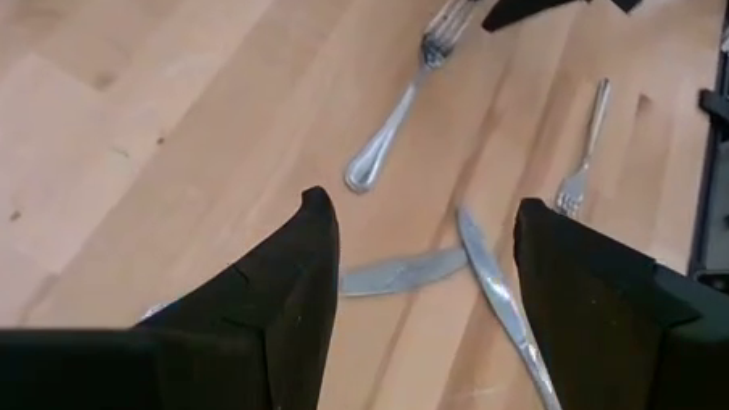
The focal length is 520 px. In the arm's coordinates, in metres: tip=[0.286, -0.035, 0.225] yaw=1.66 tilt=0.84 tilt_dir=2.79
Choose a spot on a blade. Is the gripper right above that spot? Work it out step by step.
Blade: pixel (391, 276)
Going straight down, the gripper lands at: (223, 306)
Gap right in the picture: about 0.109 m
Gap up in the picture: about 0.022 m
Picture right, in the arm's axes = (cos(yaw), sin(yaw)) = (cos(1.66), sin(1.66)) = (-0.089, 0.996)
Picture up, in the arm's axes = (-sin(yaw), cos(yaw)) = (-0.996, -0.089)
Move = gap right * picture right + gap up * picture up = 0.109 * (-0.089, 0.996) + 0.022 * (-0.996, -0.089) = (-0.032, 0.107) m
Target = tip + move = (0.286, -0.035) + (-0.032, 0.107) = (0.254, 0.072) m
Length of the move = sqrt((-0.032)^2 + 0.107^2) = 0.112 m
Lined up (within 0.02 m)? 0.112 >= 0.02, so no
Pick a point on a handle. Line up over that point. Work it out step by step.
Handle: pixel (365, 167)
Going straight down, the gripper lands at: (223, 306)
Gap right in the picture: about 0.089 m
Gap up in the picture: about 0.098 m
Picture right, in the arm's axes = (cos(yaw), sin(yaw)) = (cos(1.66), sin(1.66)) = (-0.089, 0.996)
Picture up, in the arm's axes = (-sin(yaw), cos(yaw)) = (-0.996, -0.089)
Move = gap right * picture right + gap up * picture up = 0.089 * (-0.089, 0.996) + 0.098 * (-0.996, -0.089) = (-0.106, 0.080) m
Target = tip + move = (0.286, -0.035) + (-0.106, 0.080) = (0.180, 0.045) m
Length of the move = sqrt((-0.106)^2 + 0.080^2) = 0.133 m
Already lined up (within 0.02 m)? 0.133 >= 0.02, so no
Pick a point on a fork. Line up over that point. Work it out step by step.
Fork: pixel (573, 186)
Going straight down, the gripper lands at: (223, 306)
Gap right in the picture: about 0.284 m
Gap up in the picture: about 0.106 m
Picture right, in the arm's axes = (cos(yaw), sin(yaw)) = (cos(1.66), sin(1.66)) = (-0.089, 0.996)
Picture up, in the arm's axes = (-sin(yaw), cos(yaw)) = (-0.996, -0.089)
Move = gap right * picture right + gap up * picture up = 0.284 * (-0.089, 0.996) + 0.106 * (-0.996, -0.089) = (-0.131, 0.273) m
Target = tip + move = (0.286, -0.035) + (-0.131, 0.273) = (0.155, 0.238) m
Length of the move = sqrt((-0.131)^2 + 0.273^2) = 0.303 m
Already lined up (within 0.02 m)? 0.303 >= 0.02, so no
